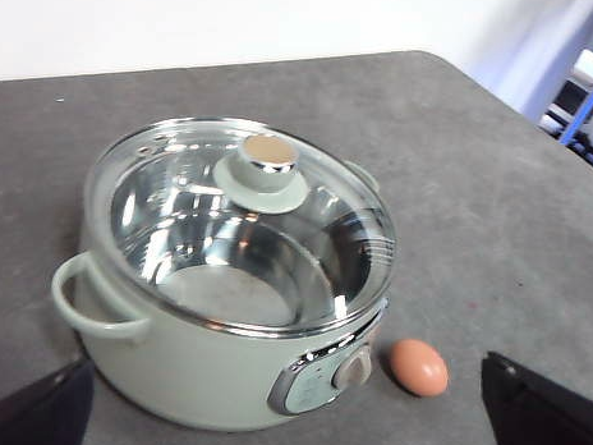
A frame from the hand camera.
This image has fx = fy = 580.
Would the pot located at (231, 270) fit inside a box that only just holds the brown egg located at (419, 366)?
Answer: no
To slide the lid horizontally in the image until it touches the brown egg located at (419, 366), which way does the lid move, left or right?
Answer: right
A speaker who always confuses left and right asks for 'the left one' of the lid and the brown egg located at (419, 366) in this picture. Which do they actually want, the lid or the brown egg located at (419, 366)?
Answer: the brown egg
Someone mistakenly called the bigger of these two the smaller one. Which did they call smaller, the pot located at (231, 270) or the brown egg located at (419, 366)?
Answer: the pot
